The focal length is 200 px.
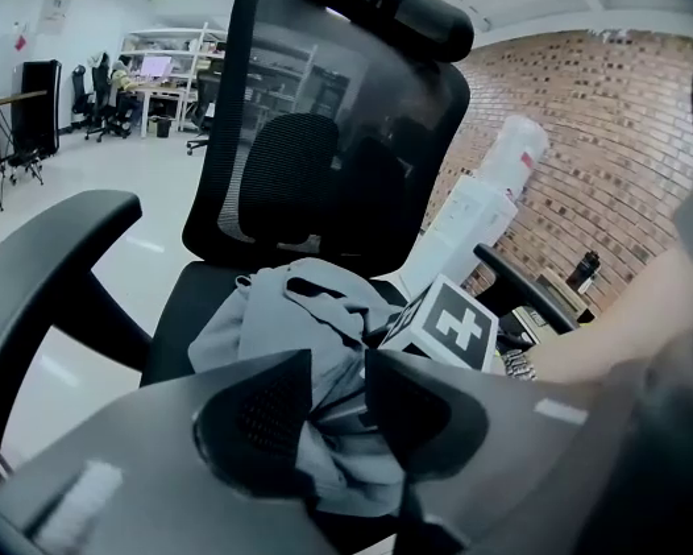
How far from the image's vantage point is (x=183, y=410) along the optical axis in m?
0.046

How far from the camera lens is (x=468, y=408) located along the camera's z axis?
0.055 metres

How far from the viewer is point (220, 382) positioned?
0.209ft

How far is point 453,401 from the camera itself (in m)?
0.060

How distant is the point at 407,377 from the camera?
82 mm

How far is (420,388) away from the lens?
73 millimetres

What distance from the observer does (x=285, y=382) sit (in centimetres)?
9.1

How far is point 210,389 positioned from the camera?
0.191 ft

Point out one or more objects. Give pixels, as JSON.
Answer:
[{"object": "garment", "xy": [270, 319]}]
